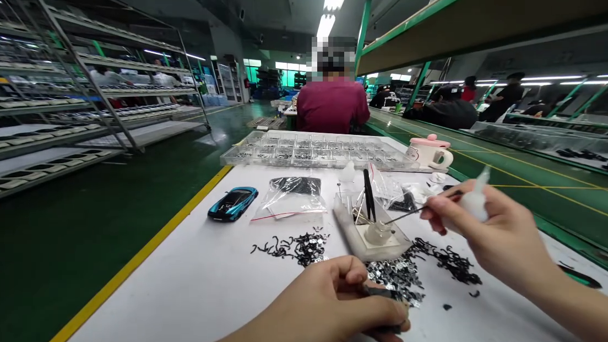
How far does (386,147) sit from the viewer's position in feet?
2.013

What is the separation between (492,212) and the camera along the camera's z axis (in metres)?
0.135

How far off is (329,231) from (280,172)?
23.9cm

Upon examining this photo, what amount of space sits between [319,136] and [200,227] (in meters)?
0.559

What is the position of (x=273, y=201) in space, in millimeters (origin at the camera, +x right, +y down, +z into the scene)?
(-53, 74, 316)

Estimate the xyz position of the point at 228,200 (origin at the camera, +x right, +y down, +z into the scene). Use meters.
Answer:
(-0.120, 0.063, 0.294)

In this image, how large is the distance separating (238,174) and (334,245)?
1.004ft

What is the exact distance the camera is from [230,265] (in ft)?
0.676

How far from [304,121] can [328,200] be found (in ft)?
3.094

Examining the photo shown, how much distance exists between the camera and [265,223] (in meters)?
0.271

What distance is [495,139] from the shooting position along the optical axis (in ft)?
3.241

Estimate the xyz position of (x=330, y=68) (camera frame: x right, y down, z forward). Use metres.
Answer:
(0.199, -0.962, 1.285)

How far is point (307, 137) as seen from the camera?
0.687 m

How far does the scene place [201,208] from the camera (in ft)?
0.998

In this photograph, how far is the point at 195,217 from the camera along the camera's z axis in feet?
0.923

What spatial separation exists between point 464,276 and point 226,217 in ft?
1.091

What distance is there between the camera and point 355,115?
3.900 ft
